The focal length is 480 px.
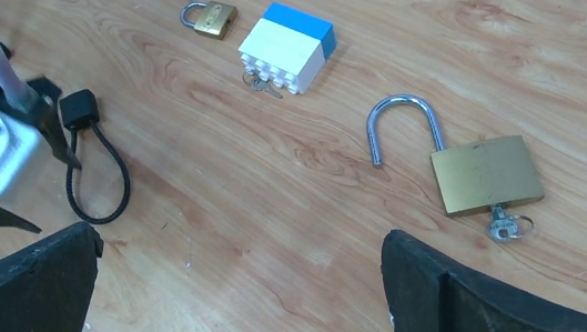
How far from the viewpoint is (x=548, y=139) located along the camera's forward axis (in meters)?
0.376

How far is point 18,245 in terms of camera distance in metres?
0.423

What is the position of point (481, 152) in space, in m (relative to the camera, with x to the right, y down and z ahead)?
(0.138, -0.010, 0.365)

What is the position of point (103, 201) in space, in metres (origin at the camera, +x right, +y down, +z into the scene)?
(-0.175, 0.033, 0.425)

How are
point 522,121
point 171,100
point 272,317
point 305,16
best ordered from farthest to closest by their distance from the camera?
point 171,100, point 305,16, point 522,121, point 272,317

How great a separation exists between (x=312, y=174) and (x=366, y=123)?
0.062 meters

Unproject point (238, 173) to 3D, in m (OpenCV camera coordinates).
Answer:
(-0.049, 0.007, 0.411)

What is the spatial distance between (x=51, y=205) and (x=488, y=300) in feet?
1.425

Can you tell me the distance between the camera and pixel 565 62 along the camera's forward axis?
399 mm

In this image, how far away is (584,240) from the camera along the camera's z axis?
1.125ft

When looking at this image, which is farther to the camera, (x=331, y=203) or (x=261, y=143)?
(x=261, y=143)

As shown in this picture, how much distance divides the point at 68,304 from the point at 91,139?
1.204 ft

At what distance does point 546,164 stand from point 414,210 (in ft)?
0.334

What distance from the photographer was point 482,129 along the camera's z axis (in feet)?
1.273

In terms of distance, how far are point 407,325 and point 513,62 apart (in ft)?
1.129

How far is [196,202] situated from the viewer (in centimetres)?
40.7

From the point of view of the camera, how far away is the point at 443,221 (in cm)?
36.4

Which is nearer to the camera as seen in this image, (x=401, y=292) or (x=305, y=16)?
(x=401, y=292)

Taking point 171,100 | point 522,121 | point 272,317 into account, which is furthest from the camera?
point 171,100

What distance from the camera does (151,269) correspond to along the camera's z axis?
0.390 metres

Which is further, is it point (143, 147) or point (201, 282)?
point (143, 147)

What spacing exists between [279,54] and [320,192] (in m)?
0.124

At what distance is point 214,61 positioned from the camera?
1.524 feet
